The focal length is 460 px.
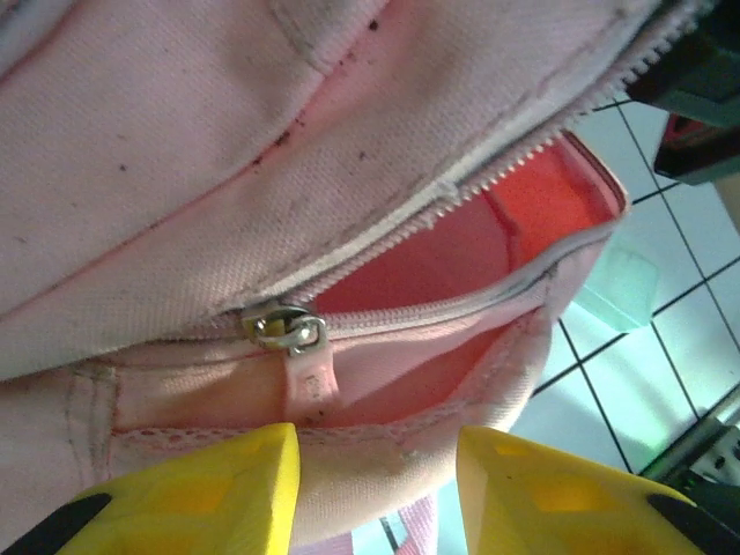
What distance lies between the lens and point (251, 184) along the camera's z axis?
0.071 meters

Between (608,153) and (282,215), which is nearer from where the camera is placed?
(282,215)

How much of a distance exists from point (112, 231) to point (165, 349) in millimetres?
26

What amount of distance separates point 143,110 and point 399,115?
0.125 feet

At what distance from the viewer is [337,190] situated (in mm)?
69

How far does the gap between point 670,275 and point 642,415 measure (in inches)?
5.67

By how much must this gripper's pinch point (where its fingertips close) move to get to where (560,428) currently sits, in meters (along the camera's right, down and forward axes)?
(0.144, 0.078, 0.251)

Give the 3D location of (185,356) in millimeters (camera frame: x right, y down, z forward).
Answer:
(-36, 15, 89)

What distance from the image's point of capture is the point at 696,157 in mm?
97

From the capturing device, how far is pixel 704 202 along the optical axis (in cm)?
48.5

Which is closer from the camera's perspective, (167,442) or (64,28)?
(64,28)

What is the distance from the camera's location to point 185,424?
3.78 inches

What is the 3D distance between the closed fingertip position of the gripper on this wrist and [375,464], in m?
0.014

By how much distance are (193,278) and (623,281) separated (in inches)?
15.26

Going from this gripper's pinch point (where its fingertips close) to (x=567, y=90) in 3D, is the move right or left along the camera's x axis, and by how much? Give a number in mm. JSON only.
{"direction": "right", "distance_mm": 25}

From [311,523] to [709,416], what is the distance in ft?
1.478

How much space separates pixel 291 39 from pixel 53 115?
3.8 cm

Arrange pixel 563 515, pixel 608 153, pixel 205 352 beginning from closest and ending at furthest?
pixel 563 515
pixel 205 352
pixel 608 153

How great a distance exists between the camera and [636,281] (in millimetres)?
381

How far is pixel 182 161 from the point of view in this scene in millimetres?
70

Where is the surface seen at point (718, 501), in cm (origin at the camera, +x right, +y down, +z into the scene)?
(26.2, 16.5, 33.9)

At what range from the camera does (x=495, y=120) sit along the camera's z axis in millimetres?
61

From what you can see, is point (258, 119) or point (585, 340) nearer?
point (258, 119)

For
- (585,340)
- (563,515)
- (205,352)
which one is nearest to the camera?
(563,515)

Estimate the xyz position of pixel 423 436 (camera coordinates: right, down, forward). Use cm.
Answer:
(1.3, 3.7, 10.9)

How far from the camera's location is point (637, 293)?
1.245ft

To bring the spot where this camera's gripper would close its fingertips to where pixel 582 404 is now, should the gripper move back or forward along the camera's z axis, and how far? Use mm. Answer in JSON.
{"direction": "forward", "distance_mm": 264}
